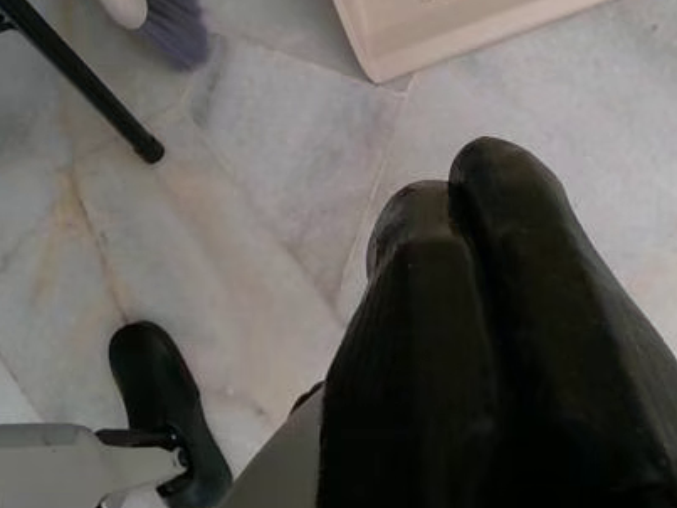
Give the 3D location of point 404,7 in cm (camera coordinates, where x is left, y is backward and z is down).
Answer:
(-6.3, -62.9, -23.5)

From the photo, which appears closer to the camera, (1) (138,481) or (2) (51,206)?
(1) (138,481)

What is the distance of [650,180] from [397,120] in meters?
0.244

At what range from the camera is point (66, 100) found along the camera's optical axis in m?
0.718

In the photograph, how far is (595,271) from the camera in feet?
0.219

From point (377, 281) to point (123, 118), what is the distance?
0.618 metres

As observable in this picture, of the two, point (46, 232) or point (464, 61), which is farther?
point (46, 232)

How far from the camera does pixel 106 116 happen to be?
62.9 cm

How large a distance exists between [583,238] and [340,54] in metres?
0.611

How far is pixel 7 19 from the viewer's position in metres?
0.526

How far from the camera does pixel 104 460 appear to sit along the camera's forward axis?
20.67 inches

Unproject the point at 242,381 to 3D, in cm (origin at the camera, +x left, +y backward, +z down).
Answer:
(9.2, -69.5, 12.4)

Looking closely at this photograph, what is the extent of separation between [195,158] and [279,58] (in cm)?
13.2

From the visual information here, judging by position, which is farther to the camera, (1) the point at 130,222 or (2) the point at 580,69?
(1) the point at 130,222

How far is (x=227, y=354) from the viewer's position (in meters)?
0.696

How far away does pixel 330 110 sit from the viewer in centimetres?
65.9

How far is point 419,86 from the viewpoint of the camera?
638 millimetres

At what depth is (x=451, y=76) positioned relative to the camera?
2.071 feet

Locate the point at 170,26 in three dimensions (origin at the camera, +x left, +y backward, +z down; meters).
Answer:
(0.159, -0.648, -0.217)

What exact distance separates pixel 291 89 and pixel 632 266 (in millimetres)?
367

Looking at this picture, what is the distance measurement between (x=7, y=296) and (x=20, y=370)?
78 millimetres
